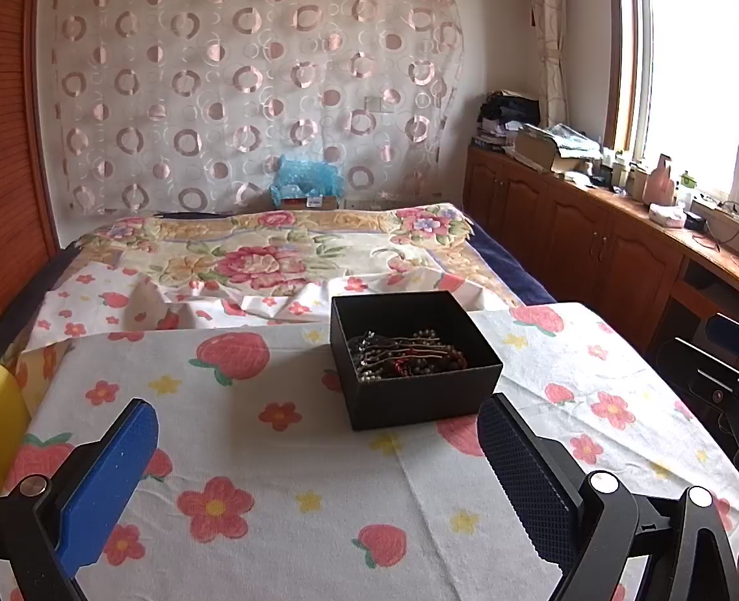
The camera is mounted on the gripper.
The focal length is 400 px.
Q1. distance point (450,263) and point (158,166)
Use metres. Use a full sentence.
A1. A string stretched from point (450,263) to point (158,166) would measure 1.59 m.

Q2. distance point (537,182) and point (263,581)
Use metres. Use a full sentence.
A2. A string stretched from point (537,182) to point (263,581) would measure 1.93 m.

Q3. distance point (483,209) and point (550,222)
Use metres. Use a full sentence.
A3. A string stretched from point (483,209) to point (550,222) would measure 0.58 m.

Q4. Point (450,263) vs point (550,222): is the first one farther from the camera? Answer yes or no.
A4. no

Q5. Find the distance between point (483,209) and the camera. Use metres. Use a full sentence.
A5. Looking through the camera, point (483,209) is about 2.24 m away.

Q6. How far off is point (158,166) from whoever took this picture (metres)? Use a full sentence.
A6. The distance from the camera to point (158,166) comes out to 1.83 m.

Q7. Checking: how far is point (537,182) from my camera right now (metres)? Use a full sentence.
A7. Looking through the camera, point (537,182) is about 1.76 m away.

